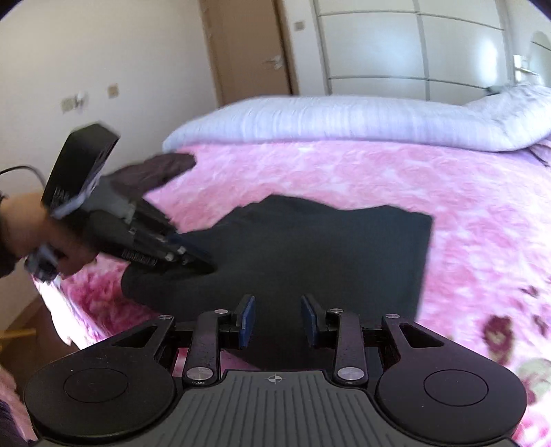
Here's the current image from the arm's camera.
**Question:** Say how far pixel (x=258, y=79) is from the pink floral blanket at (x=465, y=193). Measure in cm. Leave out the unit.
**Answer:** 228.5

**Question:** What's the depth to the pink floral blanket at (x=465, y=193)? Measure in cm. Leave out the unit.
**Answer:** 38.0

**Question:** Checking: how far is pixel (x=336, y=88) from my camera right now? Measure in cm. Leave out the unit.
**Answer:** 194.0

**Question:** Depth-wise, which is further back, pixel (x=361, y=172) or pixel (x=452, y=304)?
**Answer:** pixel (x=361, y=172)

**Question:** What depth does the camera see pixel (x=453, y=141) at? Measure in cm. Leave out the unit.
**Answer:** 64.4

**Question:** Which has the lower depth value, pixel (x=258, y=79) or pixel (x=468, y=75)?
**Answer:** pixel (x=468, y=75)

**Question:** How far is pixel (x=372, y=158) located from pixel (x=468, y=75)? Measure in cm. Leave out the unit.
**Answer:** 189.9

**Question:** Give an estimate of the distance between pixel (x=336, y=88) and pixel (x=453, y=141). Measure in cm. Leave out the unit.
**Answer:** 164.6

